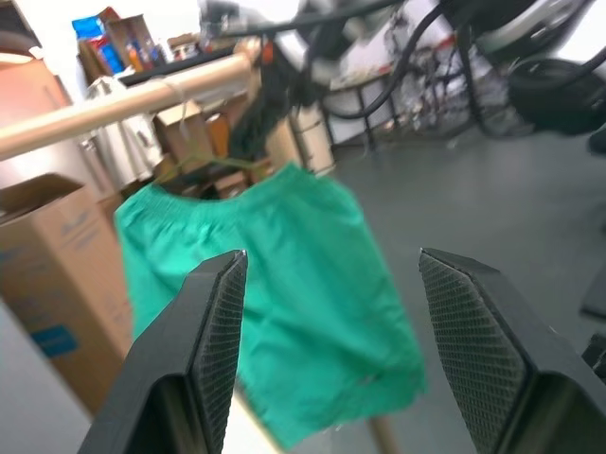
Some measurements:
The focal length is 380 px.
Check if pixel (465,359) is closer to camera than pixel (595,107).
yes
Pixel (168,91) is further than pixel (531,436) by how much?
13.3 inches farther.
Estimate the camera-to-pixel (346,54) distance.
Maybe 10.4 inches.
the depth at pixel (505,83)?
Estimated at 11.6 inches.
